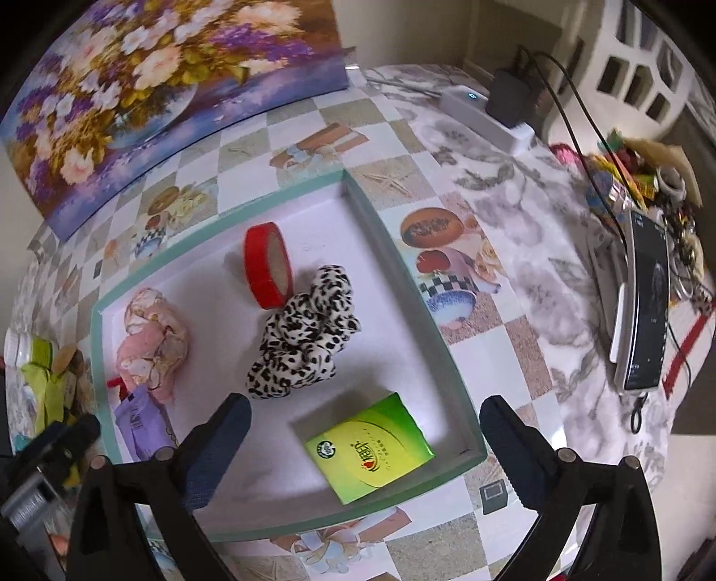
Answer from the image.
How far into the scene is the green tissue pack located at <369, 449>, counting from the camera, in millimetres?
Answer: It's 141 mm away.
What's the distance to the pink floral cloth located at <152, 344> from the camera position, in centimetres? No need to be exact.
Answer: Somewhere near 16 cm.
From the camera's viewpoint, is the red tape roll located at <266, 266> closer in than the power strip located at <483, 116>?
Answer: yes
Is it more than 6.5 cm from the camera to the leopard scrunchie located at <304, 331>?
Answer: yes
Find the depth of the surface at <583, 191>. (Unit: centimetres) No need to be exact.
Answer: It's about 22 cm away.
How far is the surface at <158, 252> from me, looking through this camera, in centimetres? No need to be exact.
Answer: 22 cm, roughly.
